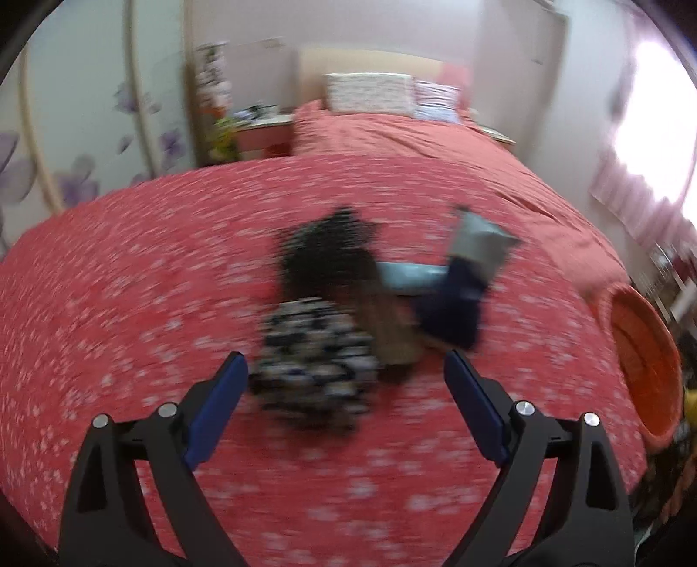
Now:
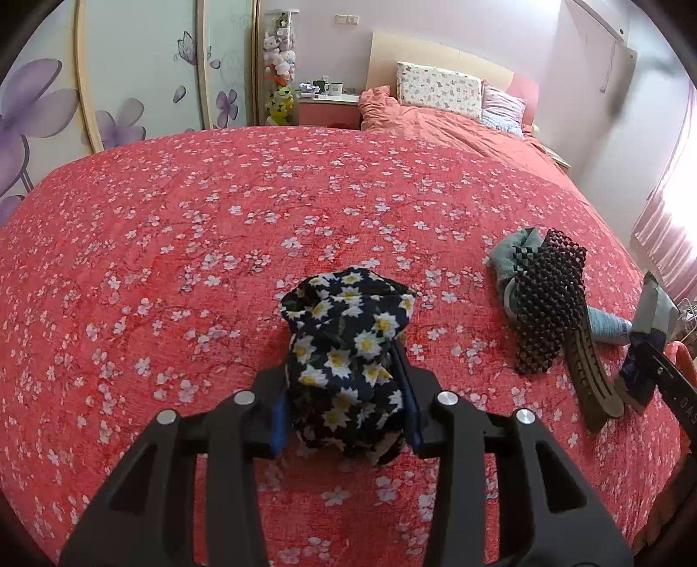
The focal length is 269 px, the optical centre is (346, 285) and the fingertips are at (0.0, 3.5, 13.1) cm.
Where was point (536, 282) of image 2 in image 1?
[302, 252]
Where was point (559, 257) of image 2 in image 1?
[328, 227]
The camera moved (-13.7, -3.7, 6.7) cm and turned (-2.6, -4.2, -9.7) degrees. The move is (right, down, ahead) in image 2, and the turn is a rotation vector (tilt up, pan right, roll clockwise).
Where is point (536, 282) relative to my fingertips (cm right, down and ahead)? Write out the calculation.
In image 1: (302, 252)
Lens distortion: too large to triangulate
Depth by eye ≈ 13.8 cm
Right of the camera ≈ 11.9 cm
Down from the camera ≈ -0.2 cm
Offset = (right, down, depth) − fingertips = (11.9, -0.2, 13.8) − (0.0, 3.5, 13.1) = (11.9, -3.7, 0.7) cm
Between the fingers? no
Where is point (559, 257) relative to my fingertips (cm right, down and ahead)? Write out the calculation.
In image 1: (328, 227)
Lens distortion: too large to triangulate
Depth by eye ≈ 14.3 cm
Right of the camera ≈ 14.8 cm
Down from the camera ≈ -2.0 cm
Offset = (right, down, depth) − fingertips = (14.8, -2.0, 14.3) − (0.0, 3.5, 13.1) = (14.8, -5.5, 1.2) cm
Between the fingers? no
